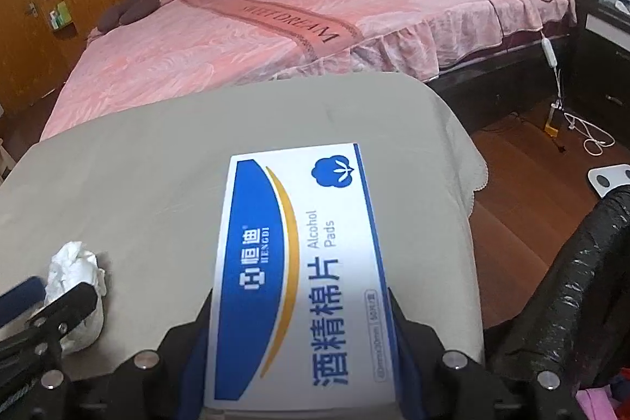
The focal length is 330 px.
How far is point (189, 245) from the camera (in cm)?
20.2
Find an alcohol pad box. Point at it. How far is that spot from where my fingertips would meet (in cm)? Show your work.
Where the fingertips would meet: at (304, 307), depth ≈ 12.9 cm
Alcohol pad box: at (300, 272), depth ≈ 10.3 cm
Ahead = object depth − fingertip depth = 10.3 − 12.9 = -2.6 cm
Right of the fingertips ≈ -0.1 cm
Down from the fingertips ≈ -1.9 cm
Distance = √(ahead² + right² + down²) = √((-2.6)² + (-0.1)² + (-1.9)²) = 3.2 cm
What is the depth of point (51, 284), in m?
0.16
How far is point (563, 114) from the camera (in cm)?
91.1
